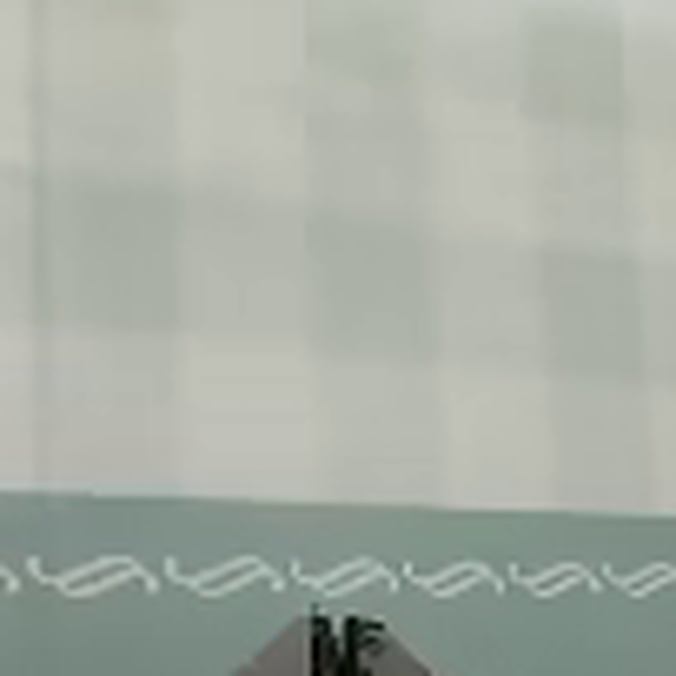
Quick one: depth of the point at <387, 23>? Roughly is fine.
456 mm.
Check which of the point at <301, 43> and the point at <43, 500> is farther from the camera.
The point at <301, 43>.
What is the distance between the camera and the point at <447, 593>? Roughly is fine.
424 mm.
Please report the distance between the lens and the point at <314, 208>. Roughly is fine.
429 mm.
What's the camera depth reading for the point at <169, 222>? Roughly is fine.
404 mm.
Could you check if the point at <540, 29> is closer to the camera than 300 mm?
No.
